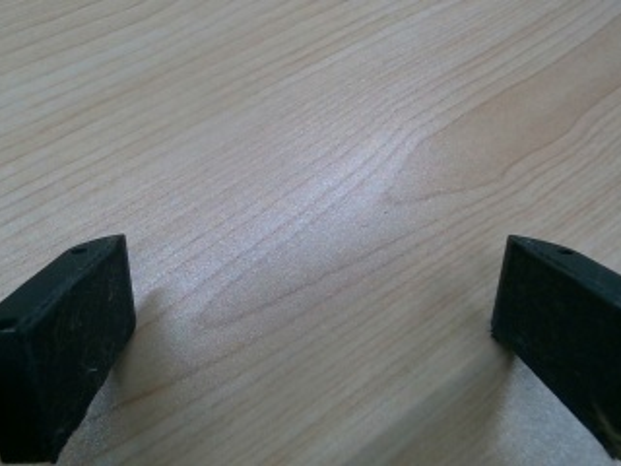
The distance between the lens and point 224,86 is 0.134 meters.
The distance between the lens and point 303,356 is 0.097 meters.
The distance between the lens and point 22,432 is 0.058 meters.
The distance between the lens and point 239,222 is 0.112 meters.
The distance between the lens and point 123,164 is 0.117 meters.
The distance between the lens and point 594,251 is 0.116 meters.
